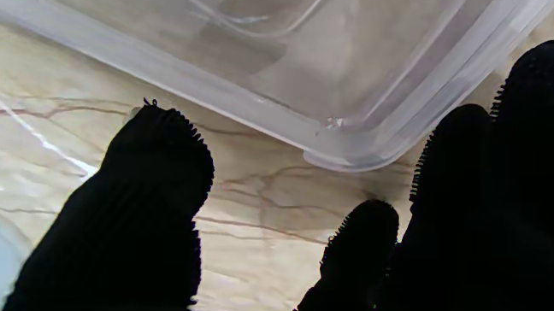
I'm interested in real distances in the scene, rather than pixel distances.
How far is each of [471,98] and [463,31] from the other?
24 millimetres

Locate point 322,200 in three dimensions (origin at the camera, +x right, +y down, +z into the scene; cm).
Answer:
(1.8, 1.7, 17.4)

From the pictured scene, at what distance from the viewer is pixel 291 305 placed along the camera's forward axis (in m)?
0.253

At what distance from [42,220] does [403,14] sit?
0.703ft

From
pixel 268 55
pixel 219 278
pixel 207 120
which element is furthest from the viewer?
pixel 219 278

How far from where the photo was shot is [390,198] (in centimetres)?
16.1

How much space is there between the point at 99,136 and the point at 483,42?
0.138m

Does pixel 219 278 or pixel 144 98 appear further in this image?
pixel 219 278

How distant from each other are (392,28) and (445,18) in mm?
13

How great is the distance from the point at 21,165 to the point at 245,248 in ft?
0.321

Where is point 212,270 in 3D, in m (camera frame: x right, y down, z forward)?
(-0.030, 0.058, 0.247)

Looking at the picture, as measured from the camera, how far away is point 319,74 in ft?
0.424

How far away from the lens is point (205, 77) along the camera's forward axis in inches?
5.69

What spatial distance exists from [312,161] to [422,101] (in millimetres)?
47

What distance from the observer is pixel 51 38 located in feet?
0.500

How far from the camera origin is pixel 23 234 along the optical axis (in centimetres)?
27.3

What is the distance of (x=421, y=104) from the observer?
0.411 ft

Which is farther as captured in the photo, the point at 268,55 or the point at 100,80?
the point at 100,80

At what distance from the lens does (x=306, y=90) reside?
13.5cm

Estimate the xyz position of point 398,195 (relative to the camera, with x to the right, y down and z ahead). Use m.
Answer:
(0.043, 0.014, 0.158)

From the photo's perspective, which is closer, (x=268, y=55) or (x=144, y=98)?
(x=268, y=55)

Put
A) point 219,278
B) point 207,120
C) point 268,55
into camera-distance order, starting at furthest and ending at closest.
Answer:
1. point 219,278
2. point 207,120
3. point 268,55

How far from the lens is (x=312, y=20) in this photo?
0.384 ft
